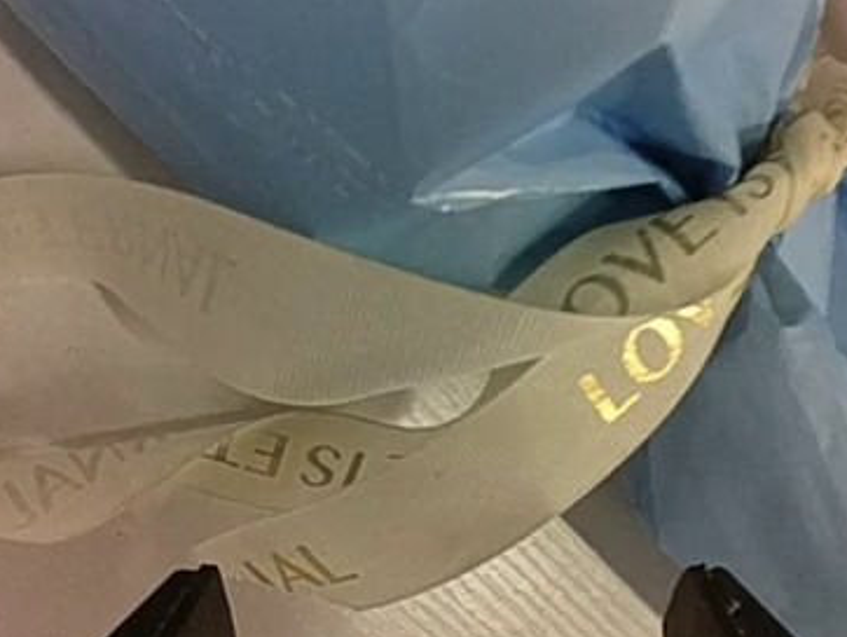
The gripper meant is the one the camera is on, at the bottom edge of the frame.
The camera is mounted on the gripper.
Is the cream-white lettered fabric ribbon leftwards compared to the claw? Yes
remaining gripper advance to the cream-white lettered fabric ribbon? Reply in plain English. To be level with the cream-white lettered fabric ribbon, the gripper must still advance 3.0cm.
